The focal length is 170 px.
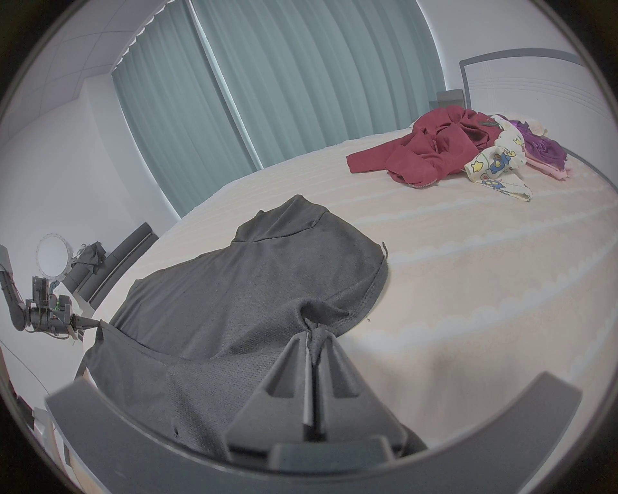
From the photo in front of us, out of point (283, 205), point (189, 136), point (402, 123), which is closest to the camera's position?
point (283, 205)

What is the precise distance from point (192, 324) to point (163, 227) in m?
2.53

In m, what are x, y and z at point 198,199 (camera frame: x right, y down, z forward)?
(-1.434, -0.618, 1.890)

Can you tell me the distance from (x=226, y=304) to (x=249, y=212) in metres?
0.31

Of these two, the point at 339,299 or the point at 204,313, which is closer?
the point at 339,299

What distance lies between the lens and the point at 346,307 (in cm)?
12.5

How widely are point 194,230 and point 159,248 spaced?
0.852ft

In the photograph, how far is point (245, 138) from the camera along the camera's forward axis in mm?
1350

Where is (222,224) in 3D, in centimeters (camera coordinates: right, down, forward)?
(-24.4, -6.3, 44.0)

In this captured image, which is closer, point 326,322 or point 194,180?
point 326,322

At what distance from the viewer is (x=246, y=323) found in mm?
144

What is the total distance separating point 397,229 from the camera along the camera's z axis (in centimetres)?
18.8

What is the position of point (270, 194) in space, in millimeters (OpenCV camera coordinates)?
(-118, -164, 500)

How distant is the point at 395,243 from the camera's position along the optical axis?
172mm

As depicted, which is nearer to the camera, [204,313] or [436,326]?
[436,326]

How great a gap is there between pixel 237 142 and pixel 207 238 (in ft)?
4.78

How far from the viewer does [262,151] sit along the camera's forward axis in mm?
1427

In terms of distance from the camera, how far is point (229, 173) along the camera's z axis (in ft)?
5.26

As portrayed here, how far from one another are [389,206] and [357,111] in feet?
4.54

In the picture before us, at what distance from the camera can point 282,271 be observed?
0.19m

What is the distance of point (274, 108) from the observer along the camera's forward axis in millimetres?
1158

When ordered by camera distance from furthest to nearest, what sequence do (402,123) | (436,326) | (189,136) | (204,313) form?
(189,136) → (402,123) → (204,313) → (436,326)

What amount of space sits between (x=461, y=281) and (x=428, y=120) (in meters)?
0.49
